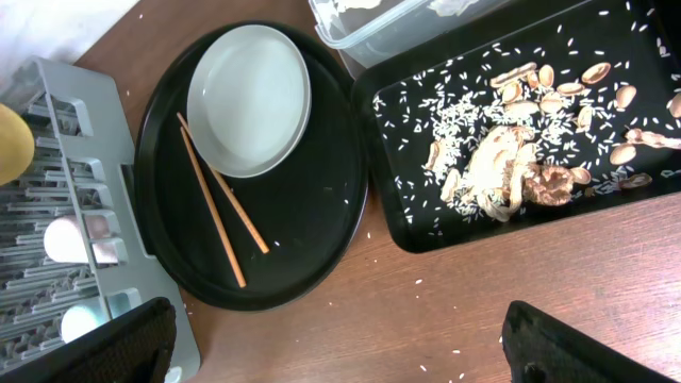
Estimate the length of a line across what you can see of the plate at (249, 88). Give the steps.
Actual size ≈ 18.7 cm
Edge pixels: (248, 25), (248, 176)
Size in pixels = 176 - 25 = 151 px
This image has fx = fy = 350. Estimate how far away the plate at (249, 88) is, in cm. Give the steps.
Distance from the camera = focal length · actual size / size in pixels = 350 · 18.7 / 151 = 43.3 cm
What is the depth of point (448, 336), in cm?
34.6
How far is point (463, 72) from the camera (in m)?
0.34
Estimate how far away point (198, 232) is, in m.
0.48
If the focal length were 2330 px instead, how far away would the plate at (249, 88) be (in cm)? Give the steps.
Distance from the camera = focal length · actual size / size in pixels = 2330 · 18.7 / 151 = 288.5 cm
